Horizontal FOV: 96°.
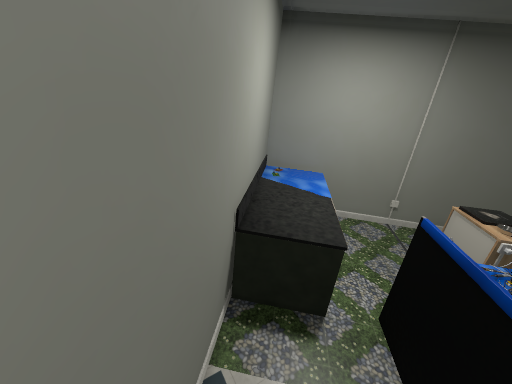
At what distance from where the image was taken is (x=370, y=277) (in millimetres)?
2405

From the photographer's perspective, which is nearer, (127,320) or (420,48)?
(127,320)

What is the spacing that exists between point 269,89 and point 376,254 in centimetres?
232.4

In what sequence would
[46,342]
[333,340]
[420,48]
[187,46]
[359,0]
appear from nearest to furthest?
1. [46,342]
2. [187,46]
3. [333,340]
4. [359,0]
5. [420,48]

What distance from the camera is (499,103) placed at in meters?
2.78

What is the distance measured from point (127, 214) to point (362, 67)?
327.5 cm

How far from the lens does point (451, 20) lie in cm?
257.3

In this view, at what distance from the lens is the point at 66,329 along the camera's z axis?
38.2 centimetres

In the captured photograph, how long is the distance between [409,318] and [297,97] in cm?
267.5

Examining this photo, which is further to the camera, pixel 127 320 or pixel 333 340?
pixel 333 340

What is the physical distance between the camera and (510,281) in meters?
1.42

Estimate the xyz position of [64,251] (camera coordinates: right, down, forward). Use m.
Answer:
(-0.296, 0.092, 0.357)

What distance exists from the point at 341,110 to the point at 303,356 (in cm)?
279.5

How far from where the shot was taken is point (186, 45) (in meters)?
0.63

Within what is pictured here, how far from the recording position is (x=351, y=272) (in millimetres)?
2448

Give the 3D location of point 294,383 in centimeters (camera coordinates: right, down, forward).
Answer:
(24.0, 119.5, 144.3)

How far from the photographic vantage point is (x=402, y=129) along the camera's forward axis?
3051mm

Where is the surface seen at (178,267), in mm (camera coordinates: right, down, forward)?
(-270, 263, 807)

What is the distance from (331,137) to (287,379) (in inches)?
108.89

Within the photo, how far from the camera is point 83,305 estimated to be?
410mm

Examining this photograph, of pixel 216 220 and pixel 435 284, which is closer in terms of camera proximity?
pixel 216 220

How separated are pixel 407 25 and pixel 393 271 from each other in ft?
9.15

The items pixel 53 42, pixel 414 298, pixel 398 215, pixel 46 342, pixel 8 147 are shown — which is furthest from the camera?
pixel 398 215
